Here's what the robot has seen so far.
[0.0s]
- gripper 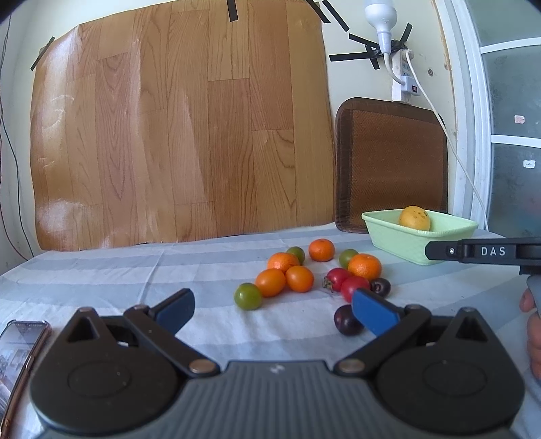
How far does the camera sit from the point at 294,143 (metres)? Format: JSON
{"result_m": 0.520}
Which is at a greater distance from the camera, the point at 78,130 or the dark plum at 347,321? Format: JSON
{"result": "point at 78,130"}
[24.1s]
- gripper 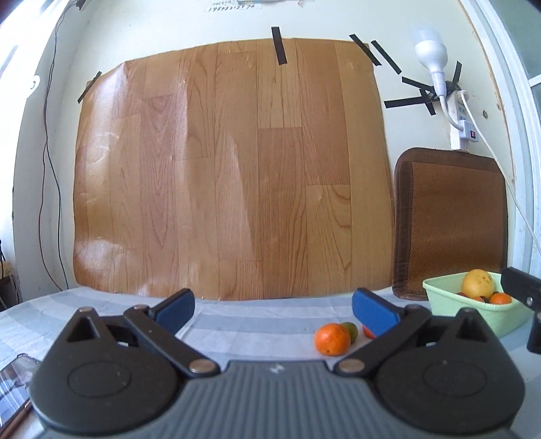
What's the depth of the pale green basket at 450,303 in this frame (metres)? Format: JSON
{"result_m": 0.267}
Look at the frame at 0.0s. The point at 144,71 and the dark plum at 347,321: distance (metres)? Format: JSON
{"result_m": 0.585}
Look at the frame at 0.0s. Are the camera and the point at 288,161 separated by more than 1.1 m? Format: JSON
{"result": false}
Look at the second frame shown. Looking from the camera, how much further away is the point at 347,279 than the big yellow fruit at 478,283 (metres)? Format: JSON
{"result_m": 0.195}
